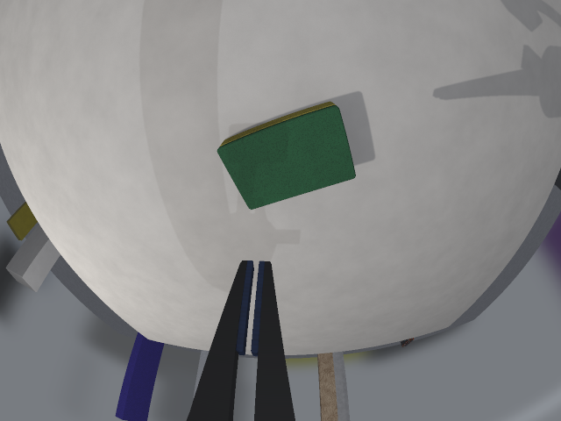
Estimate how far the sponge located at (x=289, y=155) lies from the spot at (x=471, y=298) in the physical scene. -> About 713 millimeters.
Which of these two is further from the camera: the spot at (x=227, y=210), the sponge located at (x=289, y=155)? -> The spot at (x=227, y=210) is farther.
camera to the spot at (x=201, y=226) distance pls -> It's 272 millimeters away.
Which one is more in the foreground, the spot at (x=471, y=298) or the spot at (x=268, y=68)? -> The nearer one is the spot at (x=268, y=68).
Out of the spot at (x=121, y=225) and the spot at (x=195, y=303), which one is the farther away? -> Farther: the spot at (x=195, y=303)
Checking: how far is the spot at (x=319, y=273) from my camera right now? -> The spot at (x=319, y=273) sits about 328 millimeters away.
